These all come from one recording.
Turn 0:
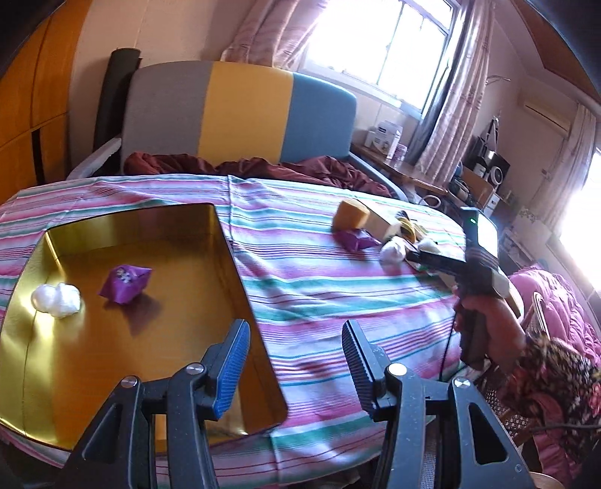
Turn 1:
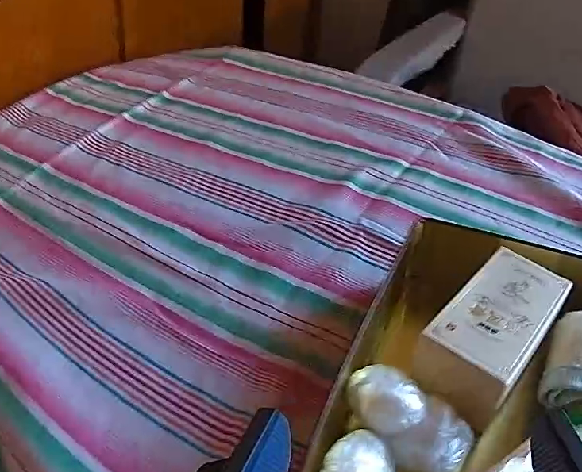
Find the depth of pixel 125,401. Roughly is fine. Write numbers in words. Ten inches.
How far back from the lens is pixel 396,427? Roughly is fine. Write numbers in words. Eight inches.
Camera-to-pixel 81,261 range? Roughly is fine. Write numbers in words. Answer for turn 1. Fourteen inches.
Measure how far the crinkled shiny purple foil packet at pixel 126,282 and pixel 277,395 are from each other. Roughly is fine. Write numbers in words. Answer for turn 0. Seven inches.
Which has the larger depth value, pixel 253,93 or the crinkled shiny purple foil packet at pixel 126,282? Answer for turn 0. Pixel 253,93.
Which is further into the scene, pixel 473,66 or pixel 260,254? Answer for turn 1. Pixel 473,66.
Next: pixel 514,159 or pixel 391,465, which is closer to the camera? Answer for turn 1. Pixel 391,465.
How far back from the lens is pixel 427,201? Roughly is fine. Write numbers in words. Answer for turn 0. Forty-eight inches.
